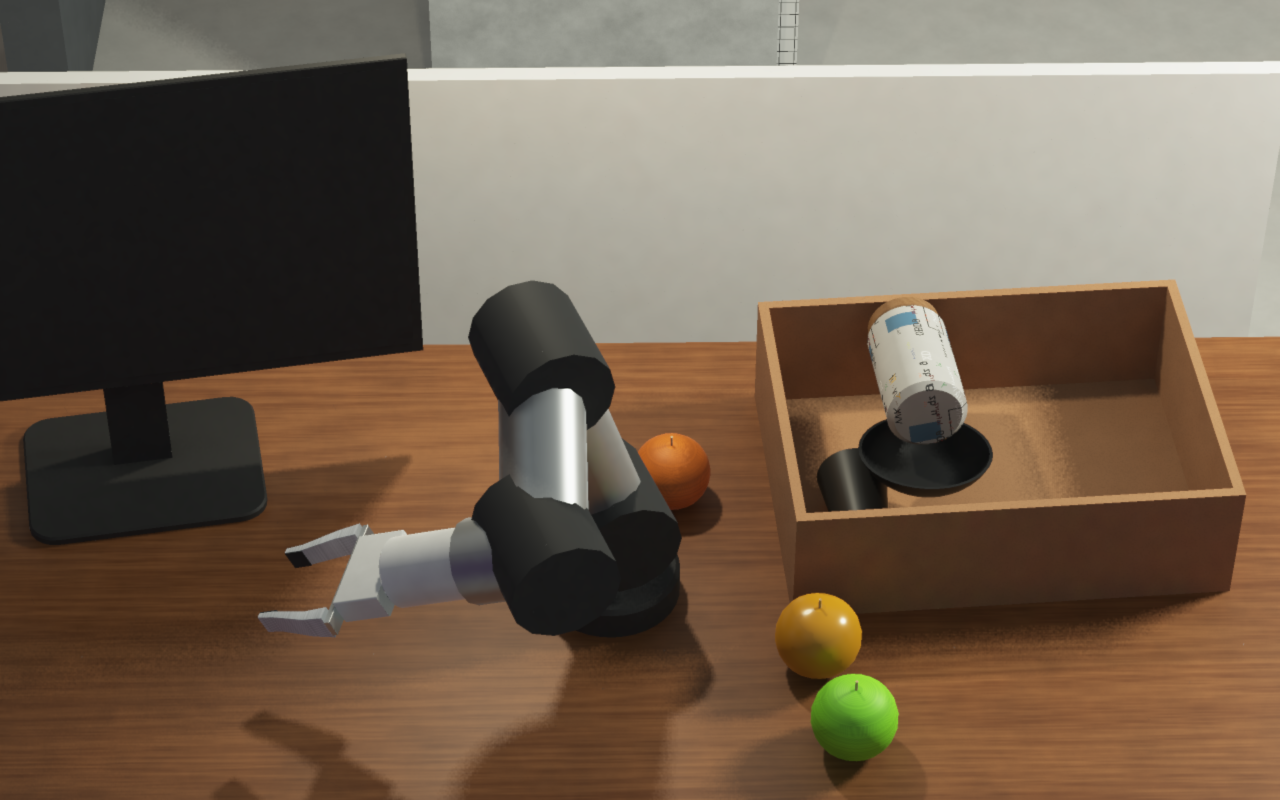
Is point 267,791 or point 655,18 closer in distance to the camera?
point 267,791

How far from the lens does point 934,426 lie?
2.955 meters

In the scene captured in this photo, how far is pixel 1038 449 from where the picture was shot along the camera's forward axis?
3.078m

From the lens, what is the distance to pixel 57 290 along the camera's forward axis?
9.475 feet

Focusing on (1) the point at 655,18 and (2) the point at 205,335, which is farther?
(1) the point at 655,18

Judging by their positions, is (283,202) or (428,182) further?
(428,182)

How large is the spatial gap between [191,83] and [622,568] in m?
0.563

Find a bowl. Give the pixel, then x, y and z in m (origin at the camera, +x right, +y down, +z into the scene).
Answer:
[925,462], at (0.264, 0.058, 2.990)

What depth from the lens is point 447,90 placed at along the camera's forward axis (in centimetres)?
329.2

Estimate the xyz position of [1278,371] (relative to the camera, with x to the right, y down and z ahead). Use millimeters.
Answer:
(624, -28, 3167)

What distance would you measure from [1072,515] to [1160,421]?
287 millimetres

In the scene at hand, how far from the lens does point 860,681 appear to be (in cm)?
276.3

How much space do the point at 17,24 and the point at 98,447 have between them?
1.648 meters

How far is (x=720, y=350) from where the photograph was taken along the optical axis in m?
3.189

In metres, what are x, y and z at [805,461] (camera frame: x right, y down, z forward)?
(0.157, 0.058, 3.065)

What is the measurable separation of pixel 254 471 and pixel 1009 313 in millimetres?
730

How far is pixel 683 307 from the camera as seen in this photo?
3489mm

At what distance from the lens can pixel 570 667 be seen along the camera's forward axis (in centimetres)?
286.8
